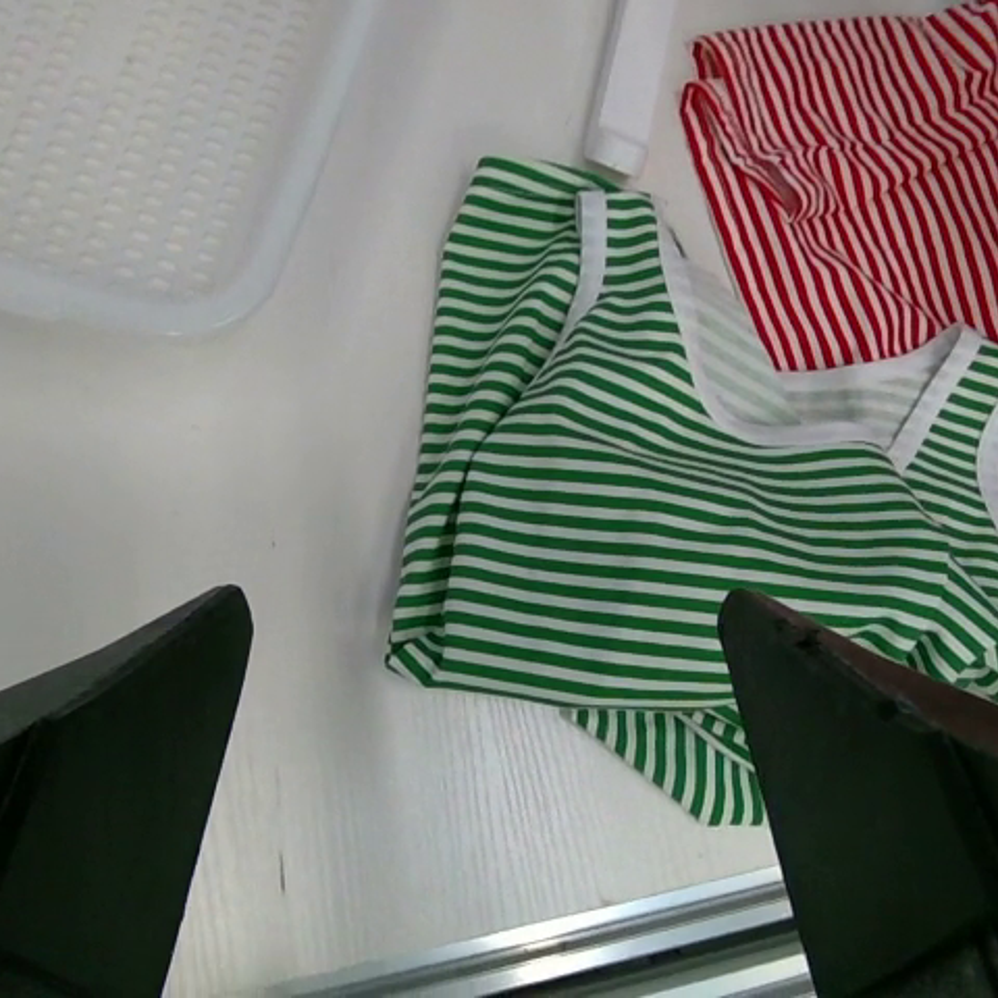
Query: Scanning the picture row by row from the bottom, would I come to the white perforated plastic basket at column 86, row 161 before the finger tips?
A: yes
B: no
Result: B
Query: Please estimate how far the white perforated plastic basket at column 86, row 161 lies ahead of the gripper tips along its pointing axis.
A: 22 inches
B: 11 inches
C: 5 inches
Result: B
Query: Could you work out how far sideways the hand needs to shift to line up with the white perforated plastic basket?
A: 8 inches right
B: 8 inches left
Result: B
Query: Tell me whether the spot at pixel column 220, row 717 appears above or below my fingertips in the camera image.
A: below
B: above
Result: A
